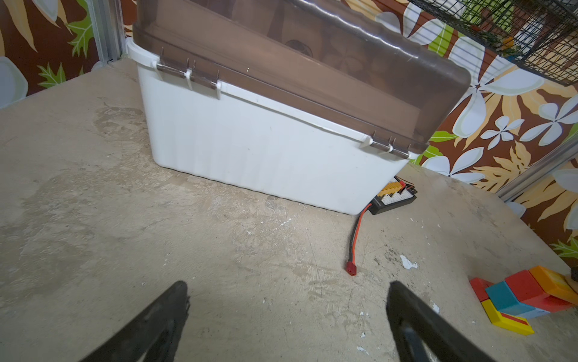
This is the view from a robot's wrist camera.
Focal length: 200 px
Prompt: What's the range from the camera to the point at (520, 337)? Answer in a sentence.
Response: From where the picture was taken, the point at (520, 337) is about 28.8 cm away.

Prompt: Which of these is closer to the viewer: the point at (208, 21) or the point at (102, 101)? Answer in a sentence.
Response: Of the point at (208, 21) and the point at (102, 101), the one in front from the camera's view is the point at (208, 21).

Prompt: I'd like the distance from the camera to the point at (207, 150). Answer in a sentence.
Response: Judging by eye, the point at (207, 150) is 24.1 cm from the camera.

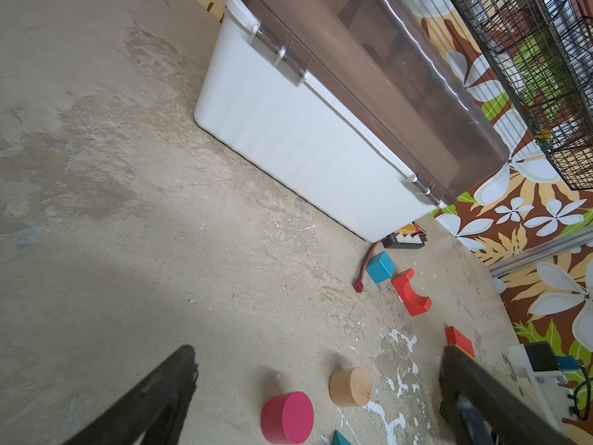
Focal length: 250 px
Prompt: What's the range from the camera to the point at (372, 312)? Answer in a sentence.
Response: From where the picture was taken, the point at (372, 312) is about 33.6 cm away.

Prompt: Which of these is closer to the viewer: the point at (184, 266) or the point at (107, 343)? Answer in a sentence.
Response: Of the point at (184, 266) and the point at (107, 343), the one in front from the camera's view is the point at (107, 343).

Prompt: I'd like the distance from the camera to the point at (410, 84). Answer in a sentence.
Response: Judging by eye, the point at (410, 84) is 23.0 cm from the camera.

